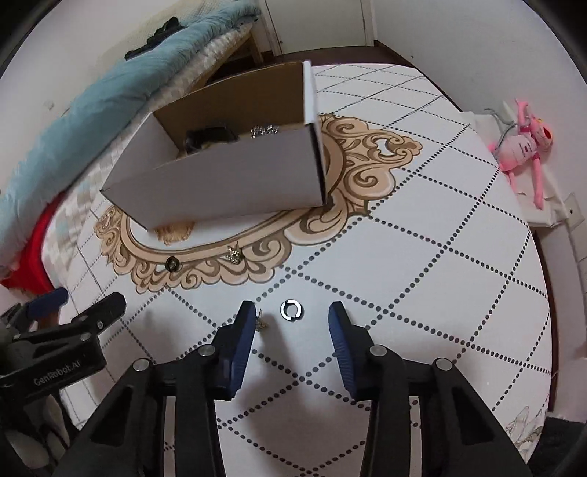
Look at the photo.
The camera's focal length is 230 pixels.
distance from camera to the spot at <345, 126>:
19.6 centimetres.
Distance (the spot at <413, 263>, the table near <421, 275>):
0.9 centimetres.
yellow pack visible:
No.
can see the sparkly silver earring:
Yes.
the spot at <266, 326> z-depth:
13.3 centimetres.
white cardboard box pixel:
<235, 183>
